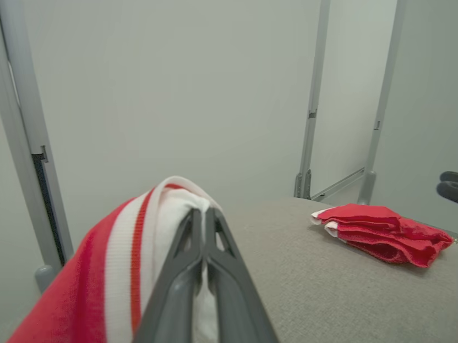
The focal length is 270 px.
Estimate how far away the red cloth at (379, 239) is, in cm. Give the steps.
Physical size ≈ 6.9 cm
Endpoints: (373, 255), (392, 210)
Apparent size = √((392 − 373)² + (255 − 210)²) = 49 px
Distance from the camera = focal length × physical size / apparent size = 270 × 6.9 / 49 = 38.0 cm
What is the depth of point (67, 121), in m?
0.536
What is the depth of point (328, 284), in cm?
34.3
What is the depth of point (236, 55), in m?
0.767
